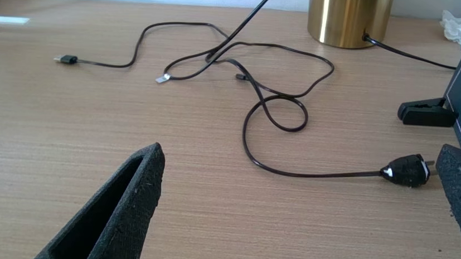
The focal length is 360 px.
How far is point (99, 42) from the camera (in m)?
0.511
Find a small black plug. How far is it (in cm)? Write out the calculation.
Position in the image: (406, 171)
Opposite edges: (383, 176), (428, 168)
Span in the image = √((428 - 383)² + (176 - 168)²) = 46 px
True span ≈ 4.5 cm
Depth = focal length × true span / span in the image = 360 × 4.5 / 46 = 35.2 cm
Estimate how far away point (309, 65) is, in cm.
48.2
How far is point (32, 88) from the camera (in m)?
0.439
